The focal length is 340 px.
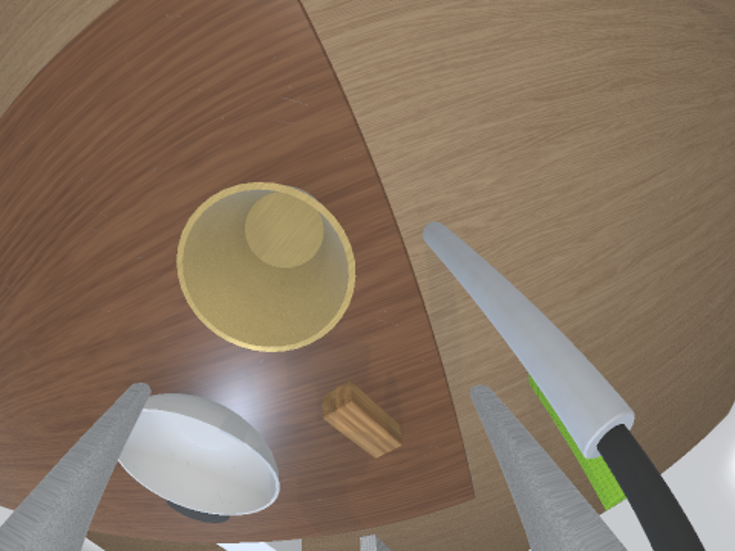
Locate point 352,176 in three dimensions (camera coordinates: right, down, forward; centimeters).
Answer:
(-0.8, -6.2, 20.7)

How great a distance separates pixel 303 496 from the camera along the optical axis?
339 millimetres

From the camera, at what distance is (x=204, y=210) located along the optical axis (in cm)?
12.9

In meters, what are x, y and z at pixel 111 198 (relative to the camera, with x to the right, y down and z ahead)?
(-0.184, -0.057, 0.190)

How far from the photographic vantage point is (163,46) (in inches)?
6.14

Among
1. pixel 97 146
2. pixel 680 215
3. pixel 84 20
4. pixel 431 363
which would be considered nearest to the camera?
pixel 97 146

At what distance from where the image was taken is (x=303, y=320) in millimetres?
171

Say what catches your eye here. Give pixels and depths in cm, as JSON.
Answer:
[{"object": "cup", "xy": [265, 267], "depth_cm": 21.5}, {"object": "bowl", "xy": [201, 456], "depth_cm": 29.0}, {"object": "block", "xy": [362, 420], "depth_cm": 25.3}]

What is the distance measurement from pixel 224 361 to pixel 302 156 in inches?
6.79

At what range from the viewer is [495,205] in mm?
1172

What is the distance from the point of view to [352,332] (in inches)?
9.90

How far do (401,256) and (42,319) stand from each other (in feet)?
1.130

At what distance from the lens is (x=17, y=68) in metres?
0.673

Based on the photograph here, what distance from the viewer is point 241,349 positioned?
0.816ft

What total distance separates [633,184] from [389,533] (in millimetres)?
2757

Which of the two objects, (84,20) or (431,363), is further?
(84,20)

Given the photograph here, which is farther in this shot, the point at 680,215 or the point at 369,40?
the point at 680,215

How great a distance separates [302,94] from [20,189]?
0.843 ft
